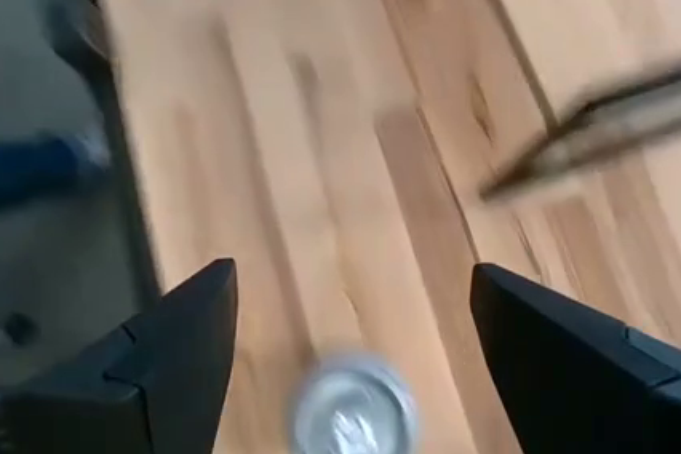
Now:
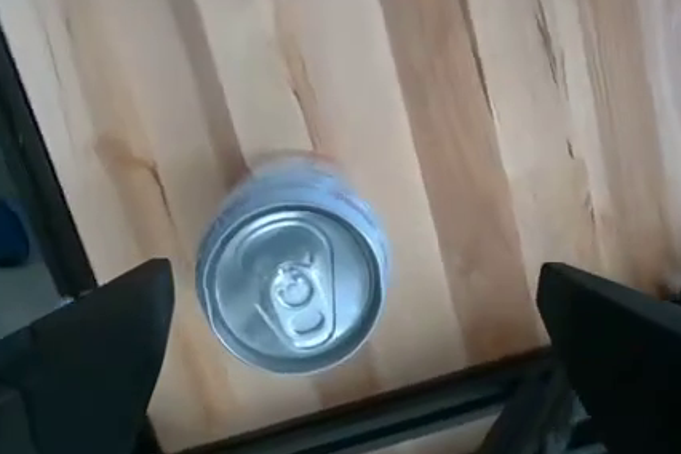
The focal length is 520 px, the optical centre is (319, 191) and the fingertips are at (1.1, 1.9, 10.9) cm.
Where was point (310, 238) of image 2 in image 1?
[361, 395]
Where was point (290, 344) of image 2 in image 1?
out of view
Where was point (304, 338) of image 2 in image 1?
out of view
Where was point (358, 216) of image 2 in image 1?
[390, 379]
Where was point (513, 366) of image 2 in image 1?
out of view
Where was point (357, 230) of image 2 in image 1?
[390, 389]
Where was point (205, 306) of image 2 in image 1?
[295, 448]
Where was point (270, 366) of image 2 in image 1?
out of view
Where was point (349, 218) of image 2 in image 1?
[385, 380]
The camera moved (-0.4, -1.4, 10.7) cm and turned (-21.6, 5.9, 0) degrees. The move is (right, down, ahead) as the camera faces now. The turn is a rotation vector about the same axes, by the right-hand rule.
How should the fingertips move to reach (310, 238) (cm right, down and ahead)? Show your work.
In image 1: (361, 395)
Lens distortion: small
Without the rotation = (361, 395) rotated by (21.6, -5.9, 0) degrees = (306, 189)
Disparity in y = 189 − 238 = -49 px
Pixels from centre = 189 − 191 = -2 px
Depth = (focal length × move down − pixels from centre × move ahead) ÷ disparity = (520 × (-1.4) − (-2) × 10.7) ÷ (-49) = (-728 − (-21.4)) ÷ (-49) = -706.6 ÷ (-49) = 14.4 cm
Right of the camera = (x − centre x) × depth ÷ focal length = (310 − 319) × 14.4 ÷ 520 = -0.2 cm
Down from the camera = (y − centre y) × depth ÷ focal length = (238 − 191) × 14.4 ÷ 520 = 1.3 cm
Offset = (right, down, depth) − fingertips = (-0.2, 1.3, 14.4) − (1.1, 1.9, 10.9) = (-1.3, -0.6, 3.5) cm
If I closed now, would that point be between the fingertips? no
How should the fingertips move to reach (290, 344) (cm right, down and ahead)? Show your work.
In image 1: out of view, so can't triangulate
Estimated depth ≈ 15.8 cm
Right of the camera = (x − centre x) × depth ÷ focal length = (290 − 319) × 15.8 ÷ 520 = -0.9 cm
Down from the camera = (y − centre y) × depth ÷ focal length = (344 − 191) × 15.8 ÷ 520 = 4.6 cm
Offset = (right, down, depth) − fingertips = (-0.9, 4.6, 15.8) − (1.1, 1.9, 10.9) = (-2.0, 2.7, 4.9) cm
If I closed now, would that point be between the fingertips? no
